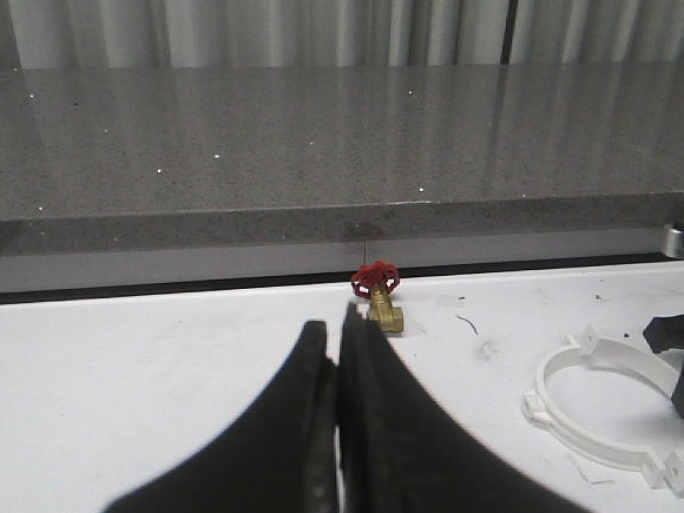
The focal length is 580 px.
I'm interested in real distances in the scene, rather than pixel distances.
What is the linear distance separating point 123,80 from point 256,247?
0.590 m

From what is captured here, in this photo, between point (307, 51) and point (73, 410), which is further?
point (307, 51)

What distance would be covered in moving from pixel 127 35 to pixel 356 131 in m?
0.562

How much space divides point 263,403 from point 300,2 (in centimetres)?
113.3

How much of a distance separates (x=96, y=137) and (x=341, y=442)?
755mm

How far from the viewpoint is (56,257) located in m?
0.589

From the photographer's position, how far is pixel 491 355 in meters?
0.541

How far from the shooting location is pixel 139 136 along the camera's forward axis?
770mm

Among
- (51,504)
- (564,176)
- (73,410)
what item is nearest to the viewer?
(51,504)

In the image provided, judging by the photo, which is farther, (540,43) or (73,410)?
(540,43)

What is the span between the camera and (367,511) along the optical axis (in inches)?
2.98

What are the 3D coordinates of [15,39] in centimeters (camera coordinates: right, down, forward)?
(-60.4, -40.2, 106.6)

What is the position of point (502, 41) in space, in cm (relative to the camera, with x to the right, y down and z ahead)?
(32.7, -43.6, 116.1)

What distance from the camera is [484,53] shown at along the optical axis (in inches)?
46.11

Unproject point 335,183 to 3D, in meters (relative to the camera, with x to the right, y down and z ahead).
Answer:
(-0.007, -0.082, 0.643)

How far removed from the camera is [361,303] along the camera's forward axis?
1.991 ft

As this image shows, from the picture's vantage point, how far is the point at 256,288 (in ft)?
2.077

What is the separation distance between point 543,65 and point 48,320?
3.370ft

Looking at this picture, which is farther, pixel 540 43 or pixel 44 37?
pixel 540 43

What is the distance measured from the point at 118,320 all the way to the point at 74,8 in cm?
76.5

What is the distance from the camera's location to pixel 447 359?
1.757ft

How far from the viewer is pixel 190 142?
0.754 metres

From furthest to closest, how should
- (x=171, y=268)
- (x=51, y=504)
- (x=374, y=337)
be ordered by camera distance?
(x=171, y=268) → (x=51, y=504) → (x=374, y=337)
